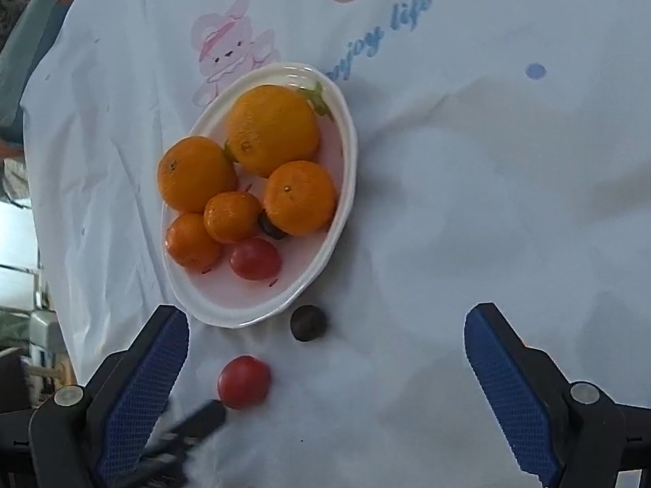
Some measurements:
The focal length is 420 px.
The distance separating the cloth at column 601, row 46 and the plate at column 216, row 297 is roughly 29.1 centimeters.
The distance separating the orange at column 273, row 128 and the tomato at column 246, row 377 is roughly 15.9 centimeters.
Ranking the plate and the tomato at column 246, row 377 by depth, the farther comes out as the plate.
